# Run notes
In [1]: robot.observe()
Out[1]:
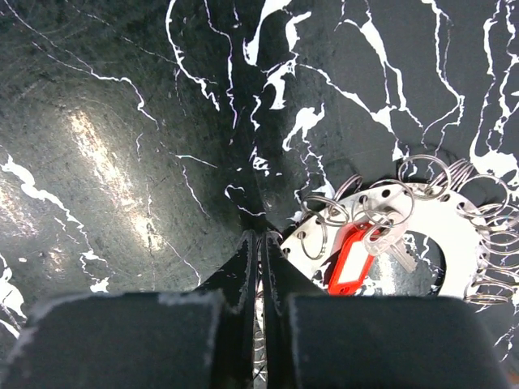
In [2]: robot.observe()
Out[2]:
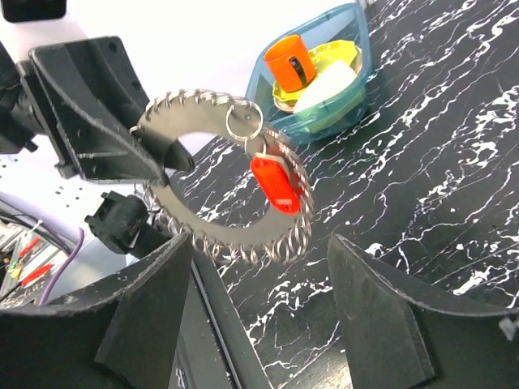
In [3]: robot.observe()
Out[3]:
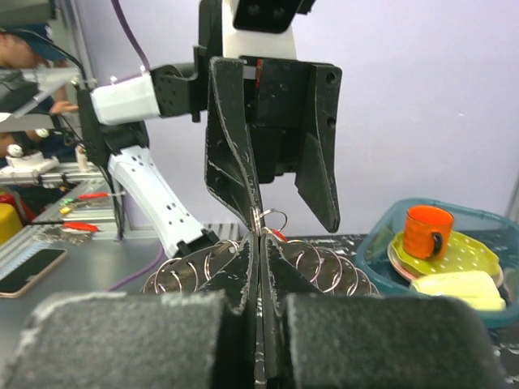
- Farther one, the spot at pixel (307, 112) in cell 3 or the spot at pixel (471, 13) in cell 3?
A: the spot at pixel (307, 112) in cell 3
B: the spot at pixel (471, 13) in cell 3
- B
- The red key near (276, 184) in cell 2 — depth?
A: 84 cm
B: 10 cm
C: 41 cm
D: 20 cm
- D
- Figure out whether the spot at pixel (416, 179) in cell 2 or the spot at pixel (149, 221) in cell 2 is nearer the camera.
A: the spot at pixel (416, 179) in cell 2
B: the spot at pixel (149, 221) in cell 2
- A
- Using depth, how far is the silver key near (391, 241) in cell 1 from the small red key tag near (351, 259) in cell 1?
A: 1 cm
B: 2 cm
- B
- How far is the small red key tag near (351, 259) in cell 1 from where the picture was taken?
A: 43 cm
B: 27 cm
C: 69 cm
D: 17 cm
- D
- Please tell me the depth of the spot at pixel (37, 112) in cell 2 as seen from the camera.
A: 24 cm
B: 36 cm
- A
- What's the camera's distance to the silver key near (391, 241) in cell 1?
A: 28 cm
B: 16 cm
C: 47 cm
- B
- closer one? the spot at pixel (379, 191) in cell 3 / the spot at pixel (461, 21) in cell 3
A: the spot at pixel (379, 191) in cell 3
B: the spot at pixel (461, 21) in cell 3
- B
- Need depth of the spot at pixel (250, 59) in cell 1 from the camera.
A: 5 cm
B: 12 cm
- B
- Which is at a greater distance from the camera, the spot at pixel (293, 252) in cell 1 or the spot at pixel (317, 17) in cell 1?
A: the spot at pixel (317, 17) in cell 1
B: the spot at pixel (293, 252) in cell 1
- B
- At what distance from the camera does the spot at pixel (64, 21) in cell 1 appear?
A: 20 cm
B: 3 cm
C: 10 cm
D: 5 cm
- C
